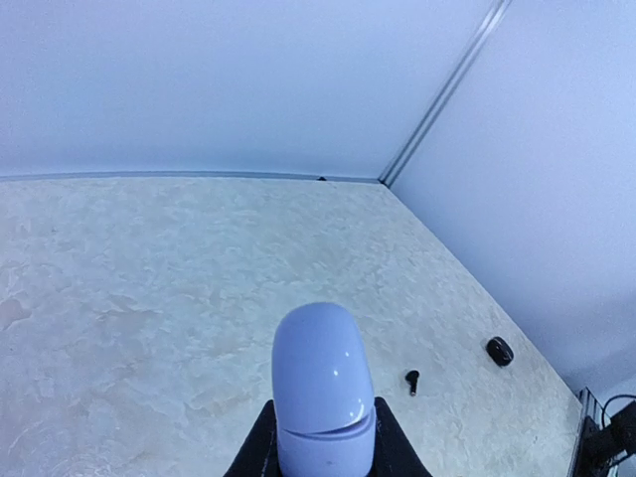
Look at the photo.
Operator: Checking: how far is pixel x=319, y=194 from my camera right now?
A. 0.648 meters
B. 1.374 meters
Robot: A. 0.648 meters
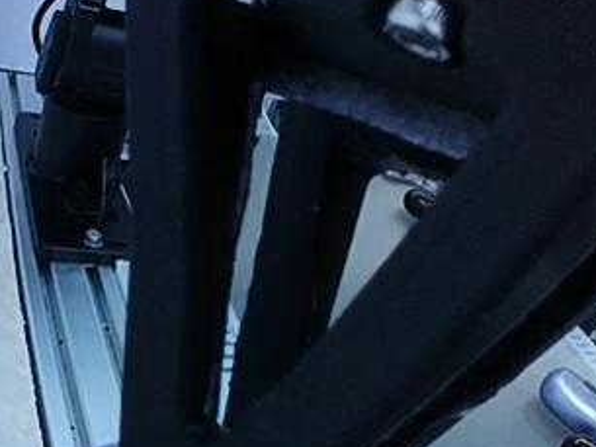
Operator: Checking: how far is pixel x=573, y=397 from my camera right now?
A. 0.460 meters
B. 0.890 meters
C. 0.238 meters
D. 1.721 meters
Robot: A. 0.460 meters
